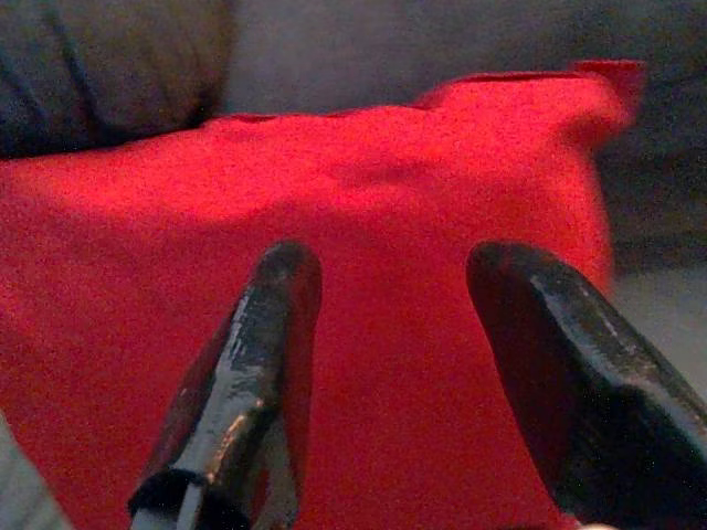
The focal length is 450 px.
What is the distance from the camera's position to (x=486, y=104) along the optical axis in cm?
19.3

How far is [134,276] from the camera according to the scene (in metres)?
0.189

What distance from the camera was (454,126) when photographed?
181 millimetres

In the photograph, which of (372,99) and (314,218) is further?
(372,99)

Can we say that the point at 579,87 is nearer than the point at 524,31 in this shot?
Yes

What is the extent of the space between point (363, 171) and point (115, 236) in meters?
0.111

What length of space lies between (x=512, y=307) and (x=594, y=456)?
0.027 metres

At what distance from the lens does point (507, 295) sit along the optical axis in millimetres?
81

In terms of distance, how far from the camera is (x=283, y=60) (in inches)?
10.85

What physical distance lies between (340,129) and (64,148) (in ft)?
0.471

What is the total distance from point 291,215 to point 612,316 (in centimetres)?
12.7

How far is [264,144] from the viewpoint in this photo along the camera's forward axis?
0.672 feet

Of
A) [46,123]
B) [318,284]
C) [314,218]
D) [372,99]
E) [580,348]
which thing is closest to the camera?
[580,348]

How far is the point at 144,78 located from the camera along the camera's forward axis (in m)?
0.219

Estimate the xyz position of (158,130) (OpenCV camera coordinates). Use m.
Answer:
(-0.104, -0.067, 0.237)

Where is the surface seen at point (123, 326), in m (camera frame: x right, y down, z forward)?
(-0.100, 0.030, 0.191)

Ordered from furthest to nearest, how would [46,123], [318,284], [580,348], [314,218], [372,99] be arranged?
[372,99] → [46,123] → [314,218] → [318,284] → [580,348]

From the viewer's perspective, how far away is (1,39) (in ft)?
0.624

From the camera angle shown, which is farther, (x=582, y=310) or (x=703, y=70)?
(x=703, y=70)

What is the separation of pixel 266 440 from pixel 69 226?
0.188m

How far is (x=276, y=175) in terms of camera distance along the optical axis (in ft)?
0.614

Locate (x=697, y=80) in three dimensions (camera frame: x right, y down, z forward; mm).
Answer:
(179, -92, 231)

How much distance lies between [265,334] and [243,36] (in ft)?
0.886
